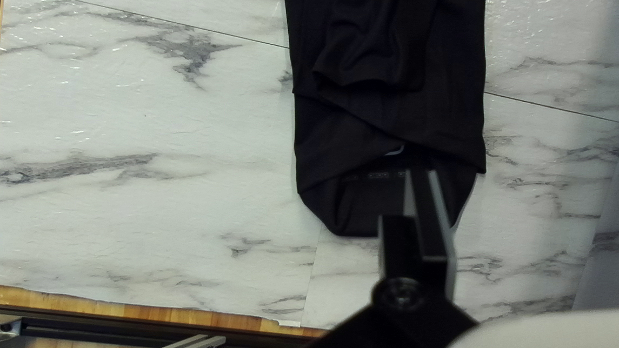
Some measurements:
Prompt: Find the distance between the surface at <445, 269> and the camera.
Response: 109 mm

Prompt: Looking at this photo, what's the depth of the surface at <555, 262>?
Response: 617 mm

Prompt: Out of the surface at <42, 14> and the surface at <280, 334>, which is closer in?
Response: the surface at <42, 14>

